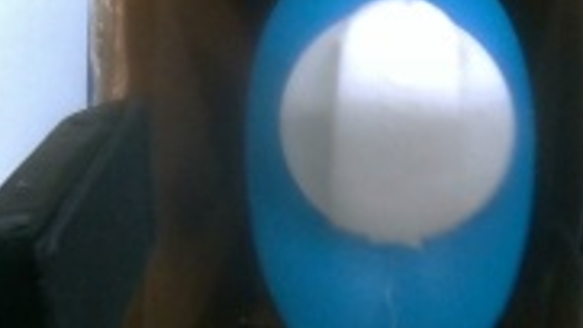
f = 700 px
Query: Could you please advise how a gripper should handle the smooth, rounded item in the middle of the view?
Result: Gently, holding it by the sides.
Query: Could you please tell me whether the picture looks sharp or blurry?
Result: It looks blurry.
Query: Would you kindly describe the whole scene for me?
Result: The view is a blurry close-up of a blue, rounded object with a pale, shiny round area on it. Behind it is a dark brown background, with a black shape at the lower left and a bright, pale patch at the upper left.
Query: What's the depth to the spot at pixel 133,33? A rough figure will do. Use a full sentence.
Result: In this image, the depth of the spot at pixel 133,33 is roughly 14 centimeters.
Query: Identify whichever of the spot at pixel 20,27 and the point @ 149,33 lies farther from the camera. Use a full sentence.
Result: Given the spot at pixel 20,27 and the point @ 149,33, the farther one from the lens is the spot at pixel 20,27.
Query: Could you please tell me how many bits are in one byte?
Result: Eight bits.
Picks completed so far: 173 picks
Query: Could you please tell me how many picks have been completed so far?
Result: So far, 173 picks have been completed.
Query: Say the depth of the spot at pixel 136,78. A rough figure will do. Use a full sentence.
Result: The estimated depth of the spot at pixel 136,78 from the camera is 13 centimeters.
